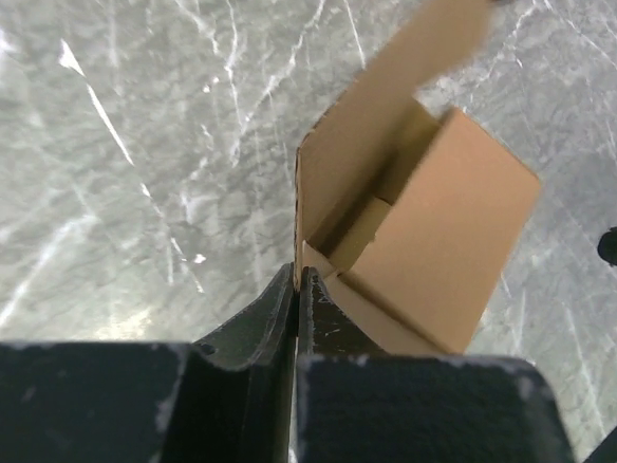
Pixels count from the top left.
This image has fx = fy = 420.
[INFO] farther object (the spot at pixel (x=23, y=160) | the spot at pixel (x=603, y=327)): The spot at pixel (x=603, y=327).
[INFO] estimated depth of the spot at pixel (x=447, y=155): 190 mm.
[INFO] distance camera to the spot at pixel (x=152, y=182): 269 mm.
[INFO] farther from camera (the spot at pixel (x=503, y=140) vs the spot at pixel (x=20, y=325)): The spot at pixel (x=503, y=140).
